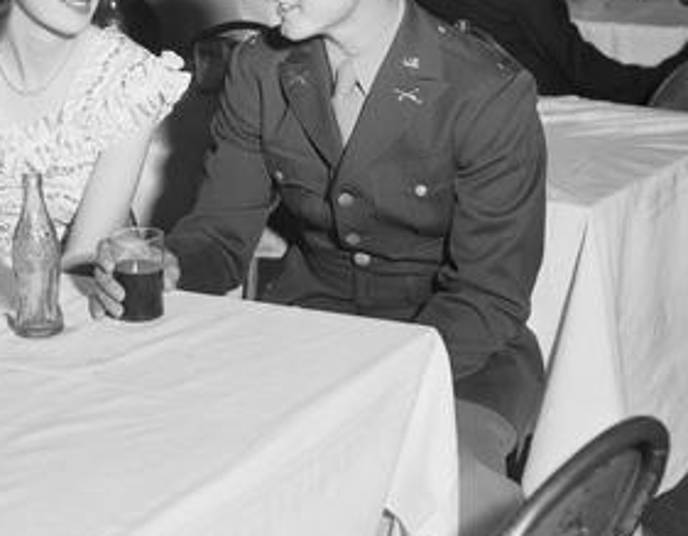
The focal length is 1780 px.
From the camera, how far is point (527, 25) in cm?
417

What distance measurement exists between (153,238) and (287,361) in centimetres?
28

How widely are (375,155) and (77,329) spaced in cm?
68

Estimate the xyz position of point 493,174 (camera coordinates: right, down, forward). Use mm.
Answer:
(222, -139, 2668)

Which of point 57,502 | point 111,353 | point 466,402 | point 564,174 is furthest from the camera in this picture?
point 564,174

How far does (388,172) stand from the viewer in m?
2.73

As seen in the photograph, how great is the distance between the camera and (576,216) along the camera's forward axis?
9.78 feet

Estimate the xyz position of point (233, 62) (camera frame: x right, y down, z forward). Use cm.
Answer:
(-18, -33, 286)

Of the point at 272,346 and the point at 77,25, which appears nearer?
the point at 272,346

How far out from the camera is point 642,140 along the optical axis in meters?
3.39

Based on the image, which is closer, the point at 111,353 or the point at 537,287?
the point at 111,353

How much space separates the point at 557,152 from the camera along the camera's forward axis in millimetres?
3320

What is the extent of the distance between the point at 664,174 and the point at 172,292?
1.17m

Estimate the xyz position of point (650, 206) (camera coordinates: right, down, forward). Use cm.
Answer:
(54, -11, 316)

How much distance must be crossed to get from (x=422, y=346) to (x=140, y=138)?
2.92 ft

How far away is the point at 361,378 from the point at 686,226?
1.38 m

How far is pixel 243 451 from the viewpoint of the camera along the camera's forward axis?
1.84 meters

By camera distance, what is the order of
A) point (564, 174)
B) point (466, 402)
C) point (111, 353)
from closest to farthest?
1. point (111, 353)
2. point (466, 402)
3. point (564, 174)

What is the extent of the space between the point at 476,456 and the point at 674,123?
1215mm

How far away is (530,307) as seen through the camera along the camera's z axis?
278cm

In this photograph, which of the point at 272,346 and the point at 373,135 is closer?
the point at 272,346

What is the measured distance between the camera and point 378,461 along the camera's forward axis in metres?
2.08

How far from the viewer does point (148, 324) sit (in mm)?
2240
